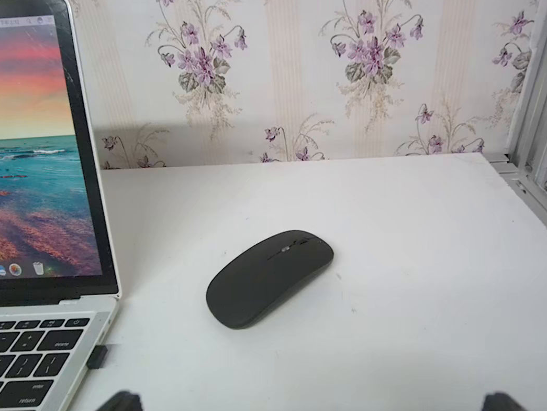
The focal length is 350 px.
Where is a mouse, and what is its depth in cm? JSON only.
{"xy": [267, 273], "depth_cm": 28.4}
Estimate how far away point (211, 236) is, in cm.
35.2
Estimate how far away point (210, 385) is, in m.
0.228
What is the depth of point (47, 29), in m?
0.241
